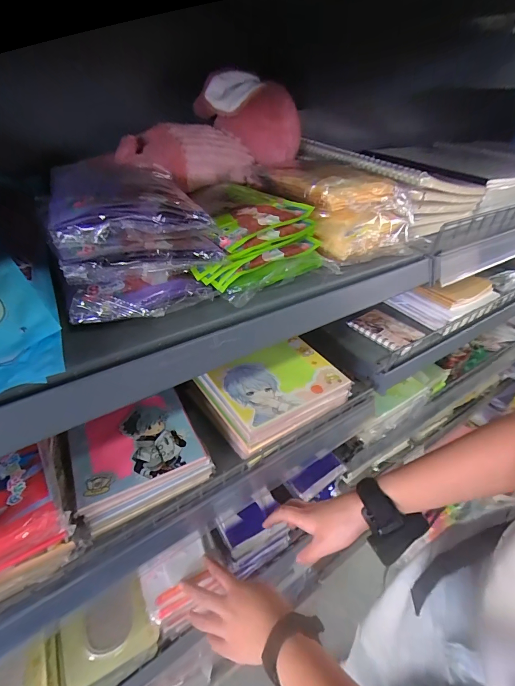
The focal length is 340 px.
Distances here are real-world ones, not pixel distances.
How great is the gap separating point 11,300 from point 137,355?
0.089 metres

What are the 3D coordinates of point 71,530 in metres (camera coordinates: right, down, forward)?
(-0.181, 0.182, 0.332)

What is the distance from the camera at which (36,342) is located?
0.704ft

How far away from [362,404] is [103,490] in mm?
381

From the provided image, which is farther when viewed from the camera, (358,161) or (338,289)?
(358,161)

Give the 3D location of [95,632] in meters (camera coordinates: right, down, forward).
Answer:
(-0.214, 0.384, 0.454)

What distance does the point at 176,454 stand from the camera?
40.6cm

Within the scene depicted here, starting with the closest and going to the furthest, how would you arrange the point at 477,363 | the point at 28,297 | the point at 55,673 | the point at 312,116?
the point at 28,297 < the point at 55,673 < the point at 312,116 < the point at 477,363

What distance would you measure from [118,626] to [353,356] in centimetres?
51.0

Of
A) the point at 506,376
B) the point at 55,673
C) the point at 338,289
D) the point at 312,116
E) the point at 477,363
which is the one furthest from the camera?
the point at 506,376

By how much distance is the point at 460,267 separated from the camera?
1.437 feet

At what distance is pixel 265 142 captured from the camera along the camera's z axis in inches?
17.43

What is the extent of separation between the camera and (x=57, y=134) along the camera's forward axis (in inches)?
17.25

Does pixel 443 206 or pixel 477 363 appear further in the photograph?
pixel 477 363

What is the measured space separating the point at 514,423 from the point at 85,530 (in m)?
0.443

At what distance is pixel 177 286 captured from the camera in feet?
0.916

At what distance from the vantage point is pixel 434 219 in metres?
0.454

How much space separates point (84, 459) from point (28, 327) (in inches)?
8.83

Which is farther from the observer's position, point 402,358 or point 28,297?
point 402,358

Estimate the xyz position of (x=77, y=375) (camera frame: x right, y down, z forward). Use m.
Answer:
(-0.120, 0.022, 0.229)

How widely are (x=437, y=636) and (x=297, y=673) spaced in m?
0.302

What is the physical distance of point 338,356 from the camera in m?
0.568

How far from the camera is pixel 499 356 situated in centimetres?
96.5
